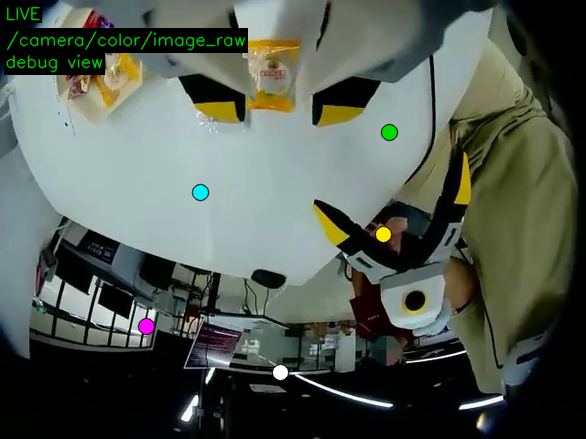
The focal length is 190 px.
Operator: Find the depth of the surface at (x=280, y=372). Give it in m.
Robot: 3.98m
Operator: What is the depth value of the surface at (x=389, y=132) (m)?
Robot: 0.18m
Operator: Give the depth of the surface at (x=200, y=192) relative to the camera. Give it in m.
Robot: 0.28m
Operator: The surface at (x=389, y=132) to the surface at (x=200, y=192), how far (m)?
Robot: 0.28m
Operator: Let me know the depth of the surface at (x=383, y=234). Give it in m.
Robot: 0.22m
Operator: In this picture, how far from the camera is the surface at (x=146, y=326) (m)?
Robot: 3.65m
